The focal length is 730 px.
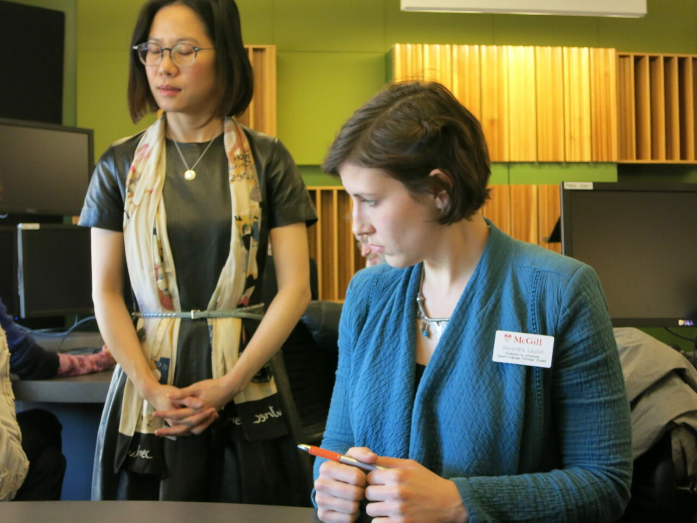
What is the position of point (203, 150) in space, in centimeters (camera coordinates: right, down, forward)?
(-35, -27, 174)

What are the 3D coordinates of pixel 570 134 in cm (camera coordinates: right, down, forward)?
(177, -101, 580)

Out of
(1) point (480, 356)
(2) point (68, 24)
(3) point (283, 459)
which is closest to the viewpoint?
(1) point (480, 356)

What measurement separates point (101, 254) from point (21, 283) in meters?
1.46

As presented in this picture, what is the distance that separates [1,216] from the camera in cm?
365

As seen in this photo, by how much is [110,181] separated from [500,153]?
4446mm

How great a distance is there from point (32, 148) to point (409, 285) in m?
2.84

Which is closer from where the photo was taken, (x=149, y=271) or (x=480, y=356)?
(x=480, y=356)

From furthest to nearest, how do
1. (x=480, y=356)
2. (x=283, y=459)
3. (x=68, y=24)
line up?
(x=68, y=24) → (x=283, y=459) → (x=480, y=356)

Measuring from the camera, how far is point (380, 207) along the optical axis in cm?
121

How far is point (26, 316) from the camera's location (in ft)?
9.80

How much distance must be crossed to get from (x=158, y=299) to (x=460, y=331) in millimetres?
749

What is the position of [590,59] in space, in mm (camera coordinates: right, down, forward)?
(1920, -1604, 5777)

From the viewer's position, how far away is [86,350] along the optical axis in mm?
2617

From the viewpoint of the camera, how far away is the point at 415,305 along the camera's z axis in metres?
1.36

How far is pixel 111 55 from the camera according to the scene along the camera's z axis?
19.2ft

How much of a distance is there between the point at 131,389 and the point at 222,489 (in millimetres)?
309

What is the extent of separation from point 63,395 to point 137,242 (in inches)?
31.6

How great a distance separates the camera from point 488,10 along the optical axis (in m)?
5.00

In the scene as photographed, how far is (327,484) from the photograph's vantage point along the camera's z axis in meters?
1.10

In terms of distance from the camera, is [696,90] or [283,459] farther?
[696,90]

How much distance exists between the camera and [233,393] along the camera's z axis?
163cm
